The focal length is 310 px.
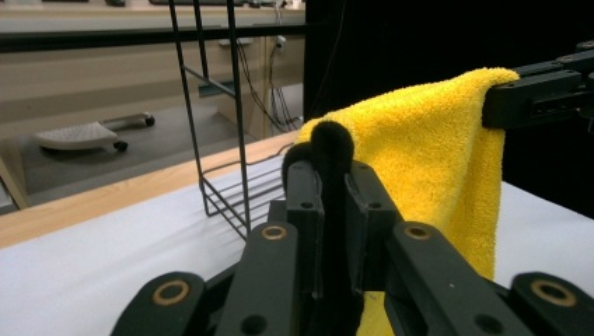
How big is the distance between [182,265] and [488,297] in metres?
0.325

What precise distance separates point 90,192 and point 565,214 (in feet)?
2.278

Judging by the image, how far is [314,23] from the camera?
4.436 ft

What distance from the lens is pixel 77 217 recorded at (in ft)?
1.306

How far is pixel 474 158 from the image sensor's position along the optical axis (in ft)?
0.557

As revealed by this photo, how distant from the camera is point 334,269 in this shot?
0.089 m

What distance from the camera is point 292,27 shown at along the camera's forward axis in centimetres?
125.5

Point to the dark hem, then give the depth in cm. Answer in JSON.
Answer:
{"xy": [332, 144], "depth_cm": 9.4}

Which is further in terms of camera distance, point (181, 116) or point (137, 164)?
point (181, 116)

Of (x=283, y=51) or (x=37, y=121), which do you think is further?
(x=283, y=51)

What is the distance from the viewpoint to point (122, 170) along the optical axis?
152.6 centimetres

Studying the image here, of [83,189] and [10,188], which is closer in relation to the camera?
[10,188]

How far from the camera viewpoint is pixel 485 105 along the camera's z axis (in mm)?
160

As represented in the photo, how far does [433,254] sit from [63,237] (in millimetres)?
413

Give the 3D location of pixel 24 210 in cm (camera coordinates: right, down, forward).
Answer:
(-36.5, 5.7, 40.3)

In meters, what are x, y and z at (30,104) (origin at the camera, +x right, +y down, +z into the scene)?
(-0.974, -0.233, 1.099)

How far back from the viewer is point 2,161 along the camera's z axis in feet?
3.706

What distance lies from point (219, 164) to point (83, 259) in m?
0.252
